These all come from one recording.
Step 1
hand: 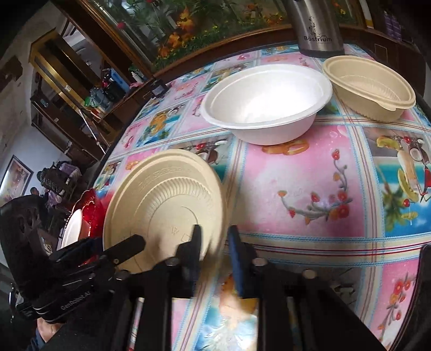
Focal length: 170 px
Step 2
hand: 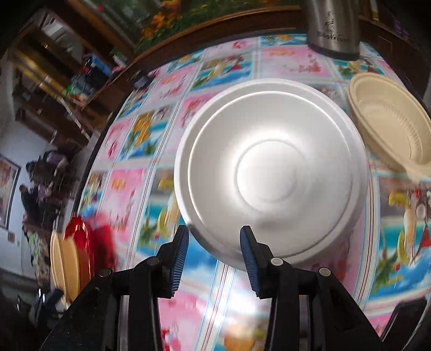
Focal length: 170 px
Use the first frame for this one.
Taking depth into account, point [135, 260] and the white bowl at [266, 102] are 26.1 cm apart.
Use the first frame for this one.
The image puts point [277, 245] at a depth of 12.3 cm.
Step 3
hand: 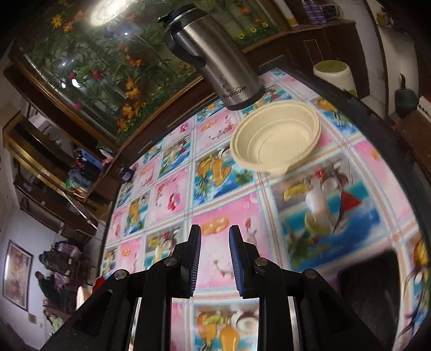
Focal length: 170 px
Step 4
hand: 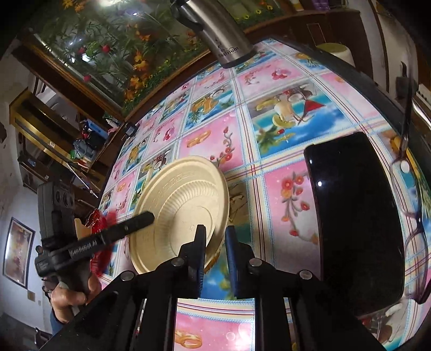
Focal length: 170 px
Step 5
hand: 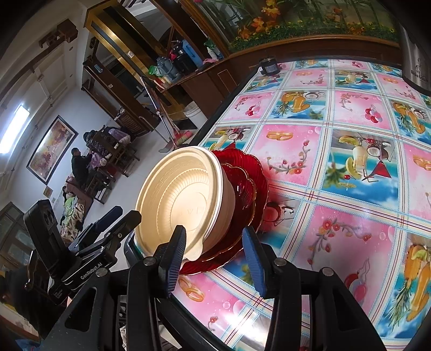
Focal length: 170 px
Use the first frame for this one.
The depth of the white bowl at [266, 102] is 20.4 cm.
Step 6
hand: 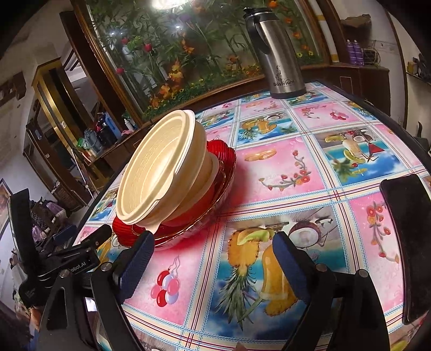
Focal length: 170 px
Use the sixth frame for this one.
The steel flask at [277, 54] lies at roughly 33.1 cm from the camera.
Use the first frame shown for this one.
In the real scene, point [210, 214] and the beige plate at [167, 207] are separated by 5.6 cm, point to point.
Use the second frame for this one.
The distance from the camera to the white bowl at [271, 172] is 15.9 cm.
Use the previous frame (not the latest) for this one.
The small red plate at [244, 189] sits 23.4 cm from the camera.
